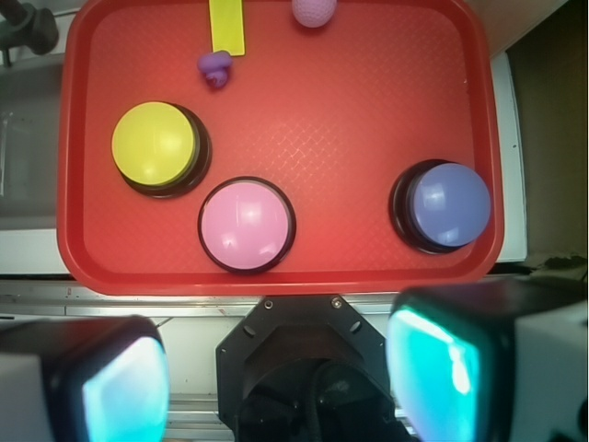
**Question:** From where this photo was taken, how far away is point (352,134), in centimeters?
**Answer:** Maybe 28.6cm.

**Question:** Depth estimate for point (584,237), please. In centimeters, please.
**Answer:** Around 23.3cm.

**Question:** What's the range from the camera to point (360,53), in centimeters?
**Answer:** Roughly 29.0cm.

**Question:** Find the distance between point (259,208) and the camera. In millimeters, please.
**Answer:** Depth: 250mm.

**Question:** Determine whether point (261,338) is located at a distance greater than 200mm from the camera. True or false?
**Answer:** true

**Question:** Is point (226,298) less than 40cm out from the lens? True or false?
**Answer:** true

